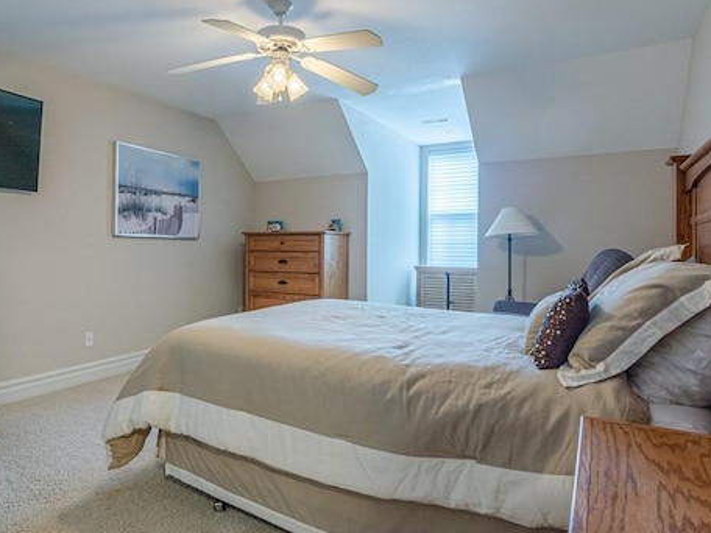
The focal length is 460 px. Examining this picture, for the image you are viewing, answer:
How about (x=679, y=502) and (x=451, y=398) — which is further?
(x=451, y=398)

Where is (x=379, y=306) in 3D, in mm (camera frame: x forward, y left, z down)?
(2834, -136, 242)

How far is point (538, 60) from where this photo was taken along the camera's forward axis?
3.26 m

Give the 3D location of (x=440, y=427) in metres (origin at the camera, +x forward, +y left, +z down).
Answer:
(1.38, -0.24, 0.47)

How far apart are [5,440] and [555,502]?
106 inches

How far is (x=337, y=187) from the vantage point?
487cm

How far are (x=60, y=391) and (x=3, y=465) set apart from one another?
45.3 inches

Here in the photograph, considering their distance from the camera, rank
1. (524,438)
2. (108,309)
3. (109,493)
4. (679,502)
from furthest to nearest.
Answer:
(108,309), (109,493), (524,438), (679,502)

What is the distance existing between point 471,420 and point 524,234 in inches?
112

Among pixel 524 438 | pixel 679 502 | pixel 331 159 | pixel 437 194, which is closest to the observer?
pixel 679 502

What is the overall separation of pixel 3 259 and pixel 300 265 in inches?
94.5

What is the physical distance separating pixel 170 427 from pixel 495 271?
3257 mm

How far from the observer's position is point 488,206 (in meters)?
4.28

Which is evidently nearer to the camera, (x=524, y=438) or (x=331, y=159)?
(x=524, y=438)

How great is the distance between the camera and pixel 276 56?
7.41 feet

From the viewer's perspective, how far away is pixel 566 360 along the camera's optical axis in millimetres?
1430

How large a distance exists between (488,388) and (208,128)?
13.5 ft

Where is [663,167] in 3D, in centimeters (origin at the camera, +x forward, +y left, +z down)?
(374, -232, -76)

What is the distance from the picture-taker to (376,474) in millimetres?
1434

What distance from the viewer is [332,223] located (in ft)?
15.9

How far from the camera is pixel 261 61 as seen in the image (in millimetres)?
3152

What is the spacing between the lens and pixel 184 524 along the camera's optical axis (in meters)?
1.74

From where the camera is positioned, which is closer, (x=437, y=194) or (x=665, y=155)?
(x=665, y=155)
